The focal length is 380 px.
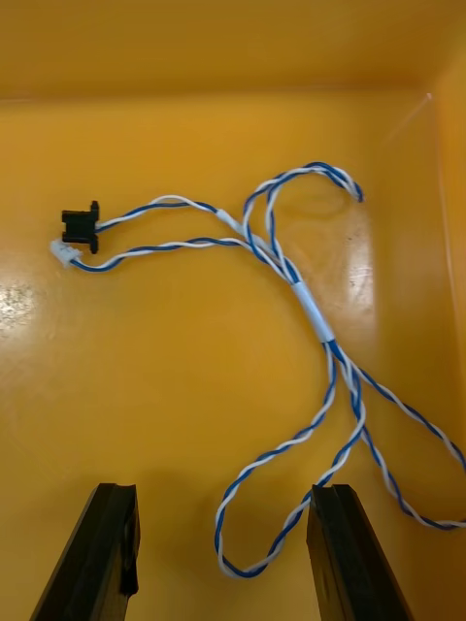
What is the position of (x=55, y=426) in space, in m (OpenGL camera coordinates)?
(-0.051, -0.035, -0.114)

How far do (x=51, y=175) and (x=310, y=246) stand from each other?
0.08 metres

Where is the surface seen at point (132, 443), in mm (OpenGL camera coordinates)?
(-28, -40, -115)

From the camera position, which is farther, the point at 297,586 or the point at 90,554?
the point at 297,586

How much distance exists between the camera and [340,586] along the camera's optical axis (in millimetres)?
72

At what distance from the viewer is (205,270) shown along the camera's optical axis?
120 mm

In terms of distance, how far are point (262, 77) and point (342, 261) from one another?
0.06 m

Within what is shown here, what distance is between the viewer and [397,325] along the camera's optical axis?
12.1 cm

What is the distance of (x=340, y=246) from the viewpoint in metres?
0.12

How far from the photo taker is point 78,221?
0.11 m

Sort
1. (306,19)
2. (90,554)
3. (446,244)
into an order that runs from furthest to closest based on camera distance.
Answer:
(446,244) > (306,19) > (90,554)

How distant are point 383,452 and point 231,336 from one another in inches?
2.35

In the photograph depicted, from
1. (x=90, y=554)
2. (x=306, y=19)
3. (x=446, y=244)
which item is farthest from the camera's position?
(x=446, y=244)

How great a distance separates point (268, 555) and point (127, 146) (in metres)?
0.13

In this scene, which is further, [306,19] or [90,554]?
[306,19]

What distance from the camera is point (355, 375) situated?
119mm

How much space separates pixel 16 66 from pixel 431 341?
15.0 cm

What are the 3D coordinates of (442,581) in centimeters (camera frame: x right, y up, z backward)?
(6.7, -8.3, -11.6)

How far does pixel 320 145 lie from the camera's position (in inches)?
4.88

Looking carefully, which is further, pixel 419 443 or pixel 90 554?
pixel 419 443

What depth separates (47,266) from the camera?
0.12 metres

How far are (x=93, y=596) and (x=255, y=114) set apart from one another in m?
0.13

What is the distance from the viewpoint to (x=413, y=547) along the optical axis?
0.382 ft
